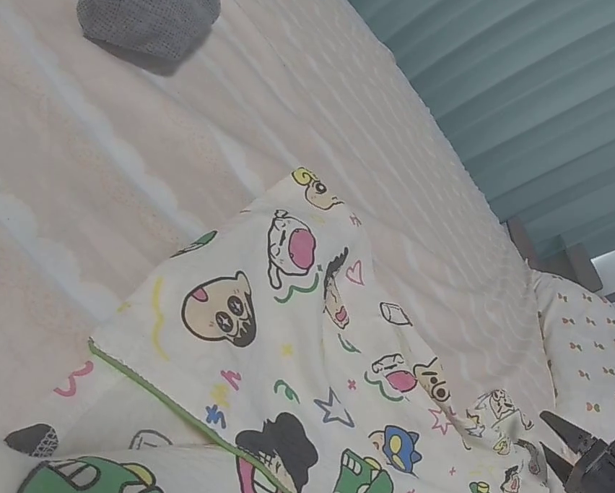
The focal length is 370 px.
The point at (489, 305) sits 0.62 metres from the camera.
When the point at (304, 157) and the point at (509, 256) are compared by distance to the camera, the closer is the point at (304, 157).
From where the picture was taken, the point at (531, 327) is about 0.84 metres away.
